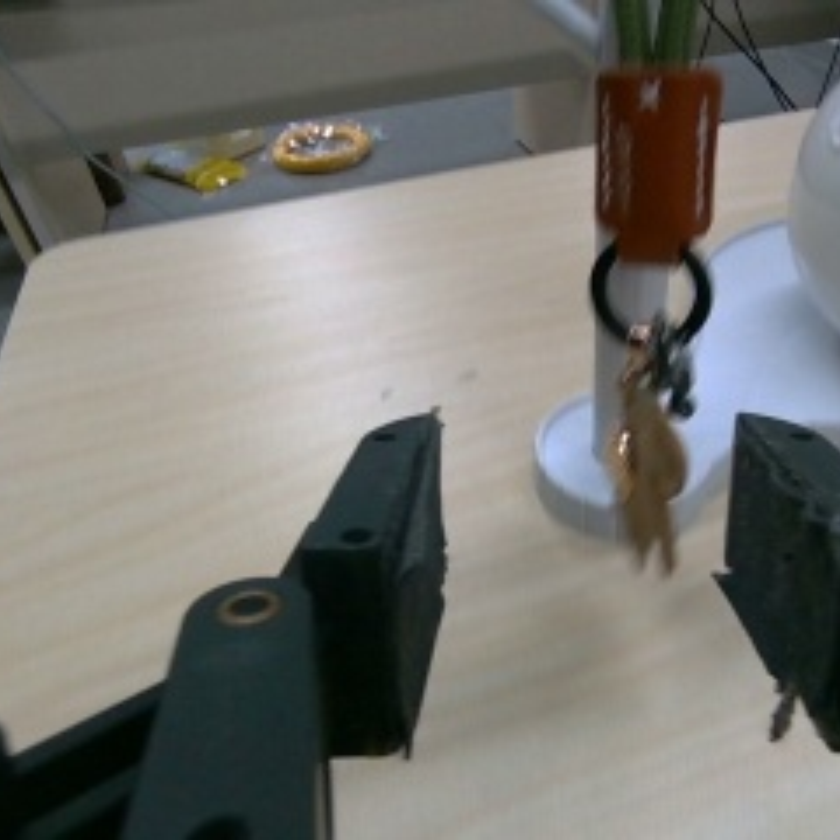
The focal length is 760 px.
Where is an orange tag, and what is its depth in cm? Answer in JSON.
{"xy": [656, 103], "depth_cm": 16.2}
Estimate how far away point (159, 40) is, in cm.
129.8
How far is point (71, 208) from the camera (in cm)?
163.1
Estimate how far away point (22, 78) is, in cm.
127.0
